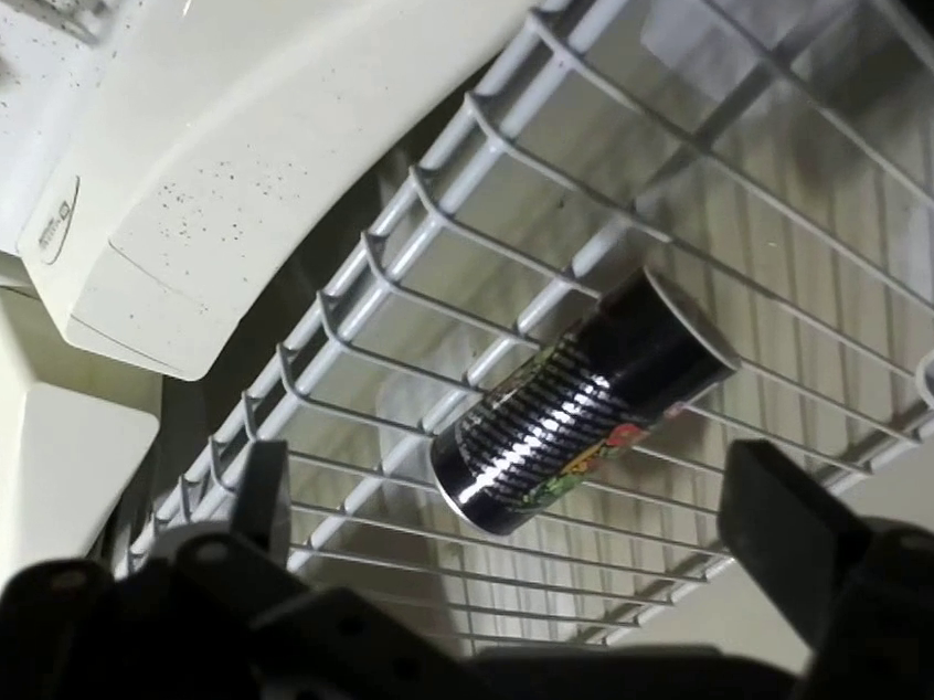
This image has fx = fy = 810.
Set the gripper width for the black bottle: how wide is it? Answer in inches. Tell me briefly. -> For the black bottle, the width is 1.4 inches.
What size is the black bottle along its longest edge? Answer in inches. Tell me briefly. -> The estimate for the length of the black bottle is 3.7 inches.
